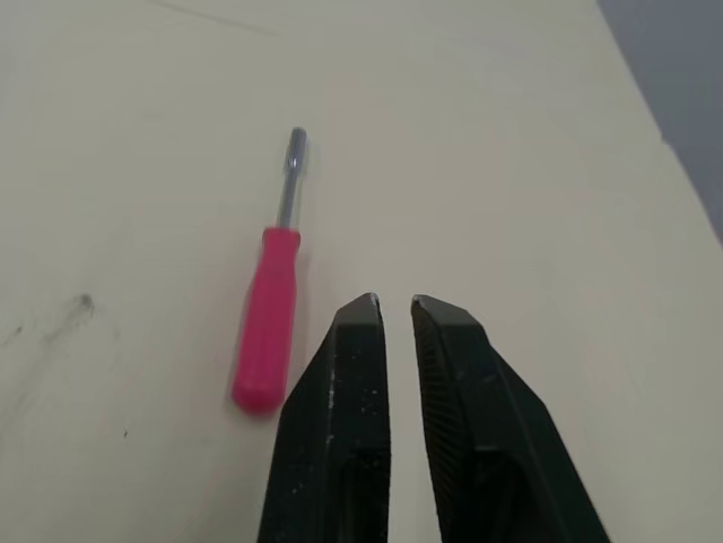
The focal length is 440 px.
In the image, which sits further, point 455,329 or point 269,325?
point 269,325

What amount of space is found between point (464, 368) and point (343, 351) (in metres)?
0.019

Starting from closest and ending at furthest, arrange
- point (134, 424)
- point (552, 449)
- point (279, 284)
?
point (552, 449)
point (134, 424)
point (279, 284)

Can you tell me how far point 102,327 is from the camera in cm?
17.9

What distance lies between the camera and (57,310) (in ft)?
0.586

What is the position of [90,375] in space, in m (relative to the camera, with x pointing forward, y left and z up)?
(0.167, 0.103, -0.037)

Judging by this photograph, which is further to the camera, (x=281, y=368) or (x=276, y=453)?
(x=281, y=368)

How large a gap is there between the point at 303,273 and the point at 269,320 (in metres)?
0.042

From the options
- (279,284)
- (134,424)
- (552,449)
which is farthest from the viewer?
(279,284)

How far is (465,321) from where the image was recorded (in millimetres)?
77

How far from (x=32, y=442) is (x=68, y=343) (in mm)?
37

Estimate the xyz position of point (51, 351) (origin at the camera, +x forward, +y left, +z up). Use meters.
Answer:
(0.169, 0.119, -0.028)

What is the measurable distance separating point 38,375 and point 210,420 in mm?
66

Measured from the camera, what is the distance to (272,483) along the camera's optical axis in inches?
2.22

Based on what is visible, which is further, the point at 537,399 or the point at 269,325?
the point at 269,325

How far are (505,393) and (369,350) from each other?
0.070ft

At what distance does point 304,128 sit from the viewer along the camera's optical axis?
27.8 centimetres

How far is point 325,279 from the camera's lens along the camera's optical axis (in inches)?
8.31

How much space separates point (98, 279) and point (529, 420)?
0.618ft

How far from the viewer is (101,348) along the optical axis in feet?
0.570

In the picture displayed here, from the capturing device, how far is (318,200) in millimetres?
241

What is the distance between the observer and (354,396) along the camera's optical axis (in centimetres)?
6.3

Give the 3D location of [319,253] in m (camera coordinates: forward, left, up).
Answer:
(0.219, 0.021, 0.011)
